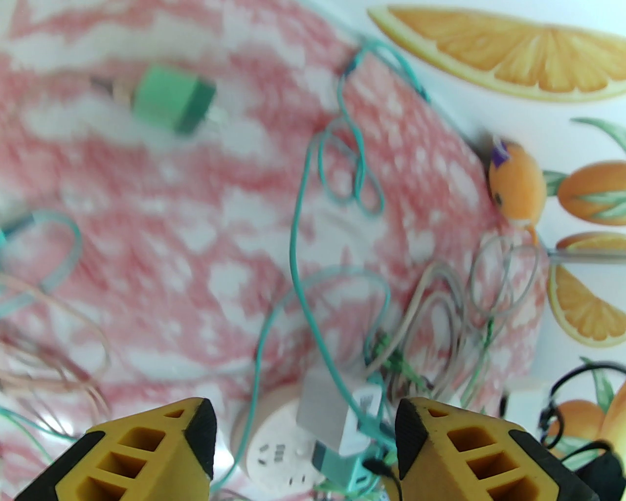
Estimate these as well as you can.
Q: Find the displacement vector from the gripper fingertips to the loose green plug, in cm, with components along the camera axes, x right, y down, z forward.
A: -6.7, -13.2, 6.7
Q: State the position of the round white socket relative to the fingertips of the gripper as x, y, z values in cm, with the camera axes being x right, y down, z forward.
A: -1.9, 10.9, 11.8
